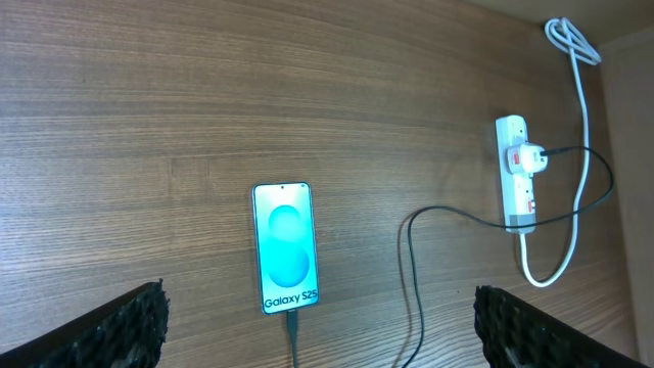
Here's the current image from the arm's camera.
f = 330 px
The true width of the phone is 0.069 m.
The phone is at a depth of 0.385 m.
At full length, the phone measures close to 0.143 m.
